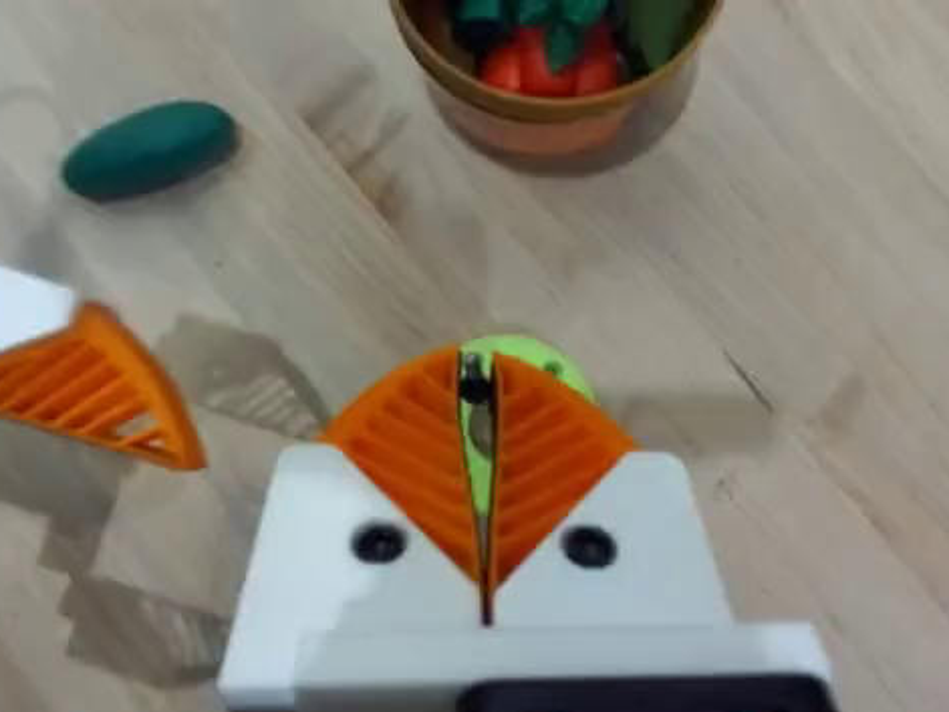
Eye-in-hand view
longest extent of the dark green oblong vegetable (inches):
3.5
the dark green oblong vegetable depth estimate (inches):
14.1
